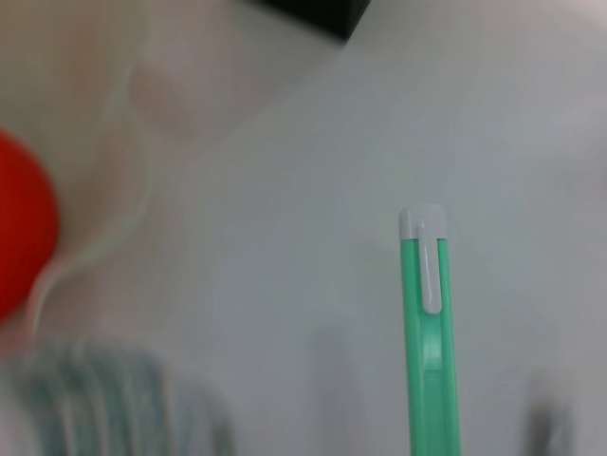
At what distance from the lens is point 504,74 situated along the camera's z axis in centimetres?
30.3

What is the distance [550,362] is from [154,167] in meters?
0.203

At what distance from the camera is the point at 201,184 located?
0.914ft

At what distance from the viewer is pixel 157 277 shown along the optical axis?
0.875 feet

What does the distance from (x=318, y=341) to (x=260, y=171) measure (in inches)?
3.41

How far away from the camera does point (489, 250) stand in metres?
0.266

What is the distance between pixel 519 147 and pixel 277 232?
0.125 metres

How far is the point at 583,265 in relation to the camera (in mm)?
268

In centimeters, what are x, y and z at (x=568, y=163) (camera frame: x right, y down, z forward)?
(13.1, -3.2, 28.2)

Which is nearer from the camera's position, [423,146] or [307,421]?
[307,421]

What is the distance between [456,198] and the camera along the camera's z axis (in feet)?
0.900

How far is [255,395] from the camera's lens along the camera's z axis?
0.821ft

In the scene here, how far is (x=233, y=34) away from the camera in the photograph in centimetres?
31.9

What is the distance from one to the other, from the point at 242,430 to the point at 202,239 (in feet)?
0.283

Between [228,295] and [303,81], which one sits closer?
[228,295]

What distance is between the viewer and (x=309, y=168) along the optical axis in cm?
28.1

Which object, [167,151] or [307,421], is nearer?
[307,421]

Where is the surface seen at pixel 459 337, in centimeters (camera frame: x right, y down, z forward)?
(7.2, 4.7, 25.6)

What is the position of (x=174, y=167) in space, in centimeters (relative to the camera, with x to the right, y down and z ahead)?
(-6.0, -3.1, 28.3)

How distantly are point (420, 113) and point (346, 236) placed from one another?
0.248 ft

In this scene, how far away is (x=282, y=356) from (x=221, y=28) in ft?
0.602
